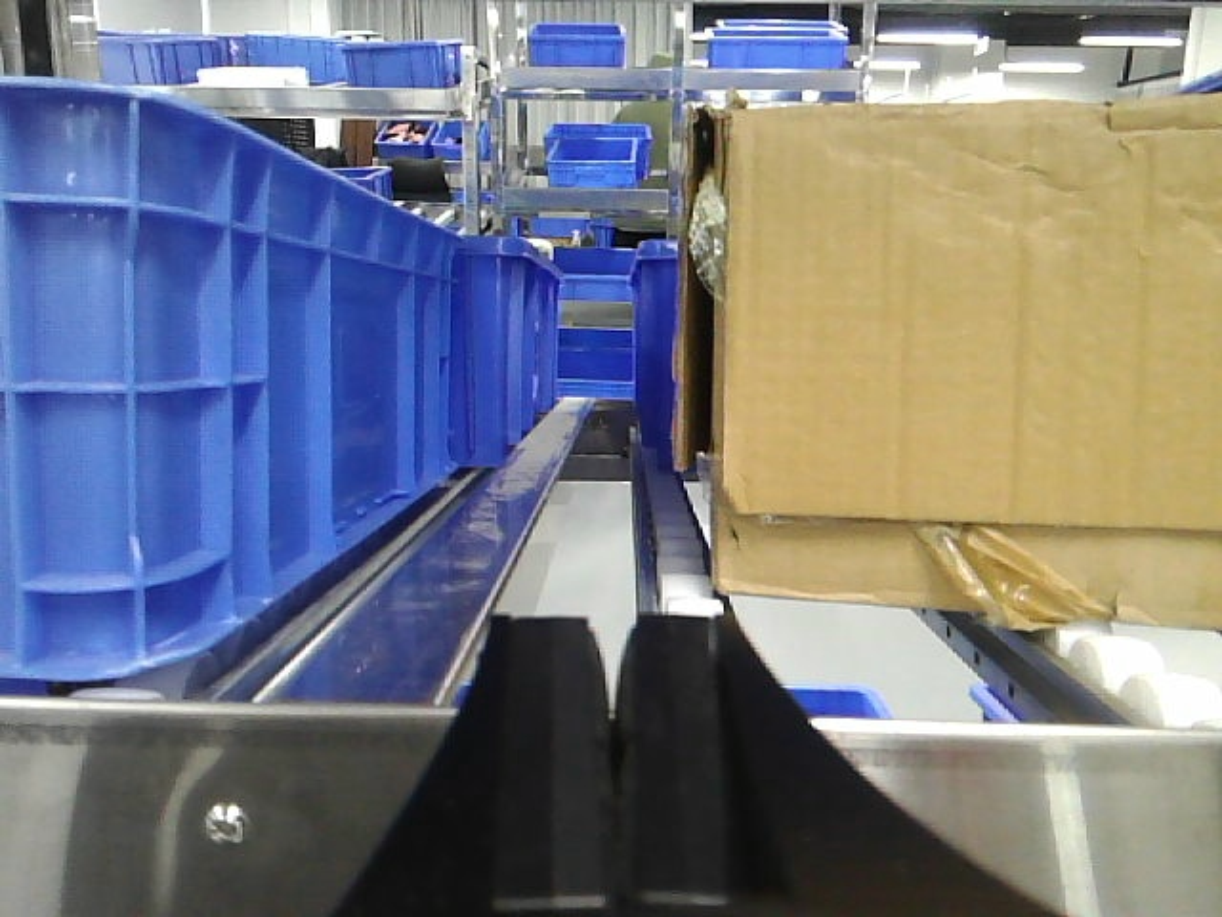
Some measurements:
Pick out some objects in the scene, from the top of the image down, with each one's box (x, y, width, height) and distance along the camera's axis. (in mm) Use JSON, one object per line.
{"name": "blue plastic crate", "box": [0, 78, 458, 604], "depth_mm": 292}
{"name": "brown cardboard box", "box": [676, 97, 546, 530], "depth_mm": 350}
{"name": "blue plastic crate", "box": [451, 237, 108, 229], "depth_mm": 693}
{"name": "blue plastic crate", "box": [630, 241, 48, 227], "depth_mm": 703}

